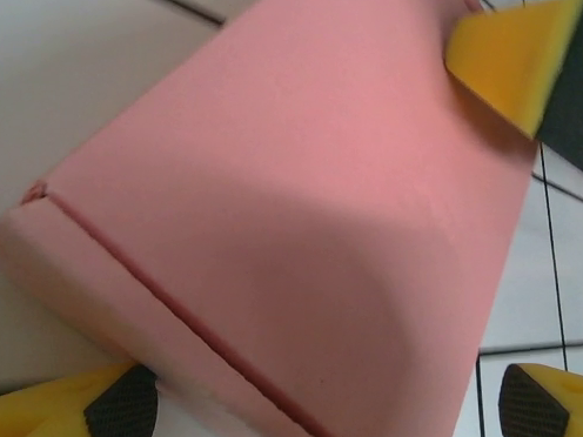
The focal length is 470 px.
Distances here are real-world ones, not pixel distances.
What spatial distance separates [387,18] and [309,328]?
3.37 inches

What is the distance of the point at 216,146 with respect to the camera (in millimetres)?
84

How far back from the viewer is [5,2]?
4.03 inches

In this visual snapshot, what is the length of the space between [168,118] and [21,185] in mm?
42

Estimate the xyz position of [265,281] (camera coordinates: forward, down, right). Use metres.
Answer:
(0.086, 0.011, -0.005)

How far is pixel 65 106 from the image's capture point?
0.107 metres

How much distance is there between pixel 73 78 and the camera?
10.9 cm

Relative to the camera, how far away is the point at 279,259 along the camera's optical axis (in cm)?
8.9

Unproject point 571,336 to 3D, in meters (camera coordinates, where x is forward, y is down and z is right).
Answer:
(0.270, 0.072, 0.170)

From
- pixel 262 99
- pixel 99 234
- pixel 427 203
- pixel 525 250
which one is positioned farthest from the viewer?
pixel 525 250

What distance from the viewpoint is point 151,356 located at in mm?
82

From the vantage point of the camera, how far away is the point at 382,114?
115 millimetres

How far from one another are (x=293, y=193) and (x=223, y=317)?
0.029 m

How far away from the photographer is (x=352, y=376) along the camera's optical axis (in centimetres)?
9.3

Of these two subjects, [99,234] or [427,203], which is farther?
[427,203]

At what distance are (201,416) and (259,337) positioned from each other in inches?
1.33

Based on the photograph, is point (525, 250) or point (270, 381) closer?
point (270, 381)

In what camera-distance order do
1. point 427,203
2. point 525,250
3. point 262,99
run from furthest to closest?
1. point 525,250
2. point 427,203
3. point 262,99

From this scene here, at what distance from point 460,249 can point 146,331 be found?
0.286 feet

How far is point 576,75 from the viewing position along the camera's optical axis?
0.108 metres

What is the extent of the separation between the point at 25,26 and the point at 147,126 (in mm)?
53

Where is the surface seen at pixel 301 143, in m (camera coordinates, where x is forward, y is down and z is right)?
(0.097, -0.016, 0.002)

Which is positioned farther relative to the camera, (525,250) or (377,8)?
(525,250)
